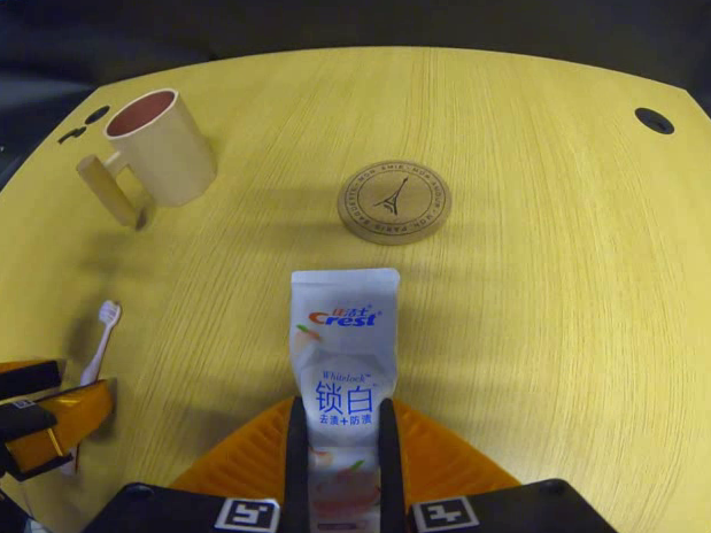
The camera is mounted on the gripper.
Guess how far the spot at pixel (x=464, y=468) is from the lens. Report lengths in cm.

I'd say 9.2cm.

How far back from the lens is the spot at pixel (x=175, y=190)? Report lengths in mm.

It's 307mm away.

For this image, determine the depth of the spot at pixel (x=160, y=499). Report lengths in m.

It's roughly 0.063m from the lens.

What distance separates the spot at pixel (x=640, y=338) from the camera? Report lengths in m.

That's 0.202m.

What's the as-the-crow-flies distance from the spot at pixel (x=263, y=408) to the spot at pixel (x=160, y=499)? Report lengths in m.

Straight line: 0.162m.

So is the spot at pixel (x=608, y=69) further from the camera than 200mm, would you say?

Yep

